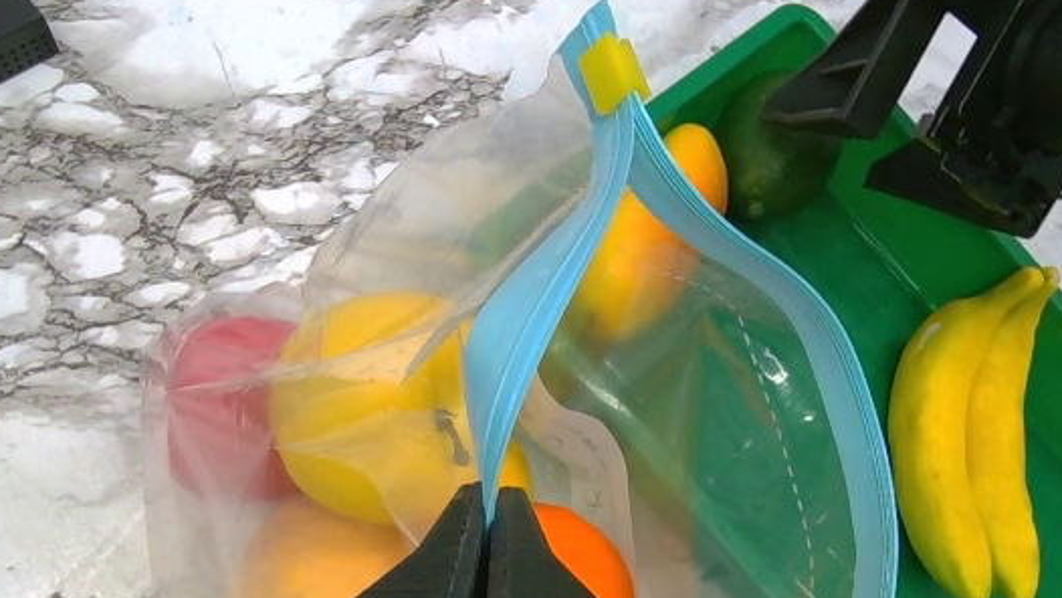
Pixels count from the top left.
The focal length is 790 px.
If you set aside whichever of the yellow slider and the red apple is farther from the camera, is the red apple what remains?
=> no
Assuming identical actual sizes, which would cover more pixels: the yellow fruit at x=352, y=417 or the yellow slider?
=> the yellow slider
If the yellow slider and the yellow fruit at x=352, y=417 were packed into a tray keeping their left-to-right order from the photo, which end would the yellow slider go in, right or left?
=> right
If a card slides sideways across the lens and the yellow fruit at x=352, y=417 is still visible after the yellow slider is hidden, which side did the card come from, right or left?
=> right
With the gripper at the image centre, which of its sides is less likely to bump the red apple, right or left?
=> right
